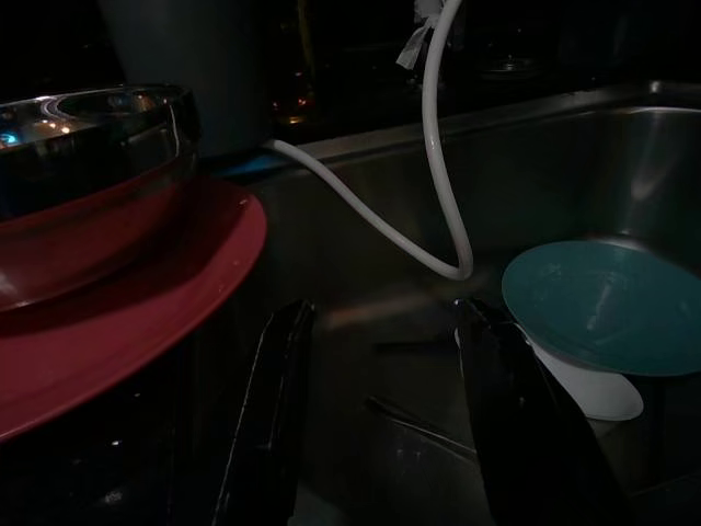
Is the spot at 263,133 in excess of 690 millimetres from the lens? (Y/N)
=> N.
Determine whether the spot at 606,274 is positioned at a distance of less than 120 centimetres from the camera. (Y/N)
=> Y.
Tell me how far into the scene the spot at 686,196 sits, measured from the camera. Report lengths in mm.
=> 470 millimetres.
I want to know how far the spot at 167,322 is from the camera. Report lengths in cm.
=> 17.3 centimetres.
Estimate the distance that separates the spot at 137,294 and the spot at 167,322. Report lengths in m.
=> 0.029 metres.
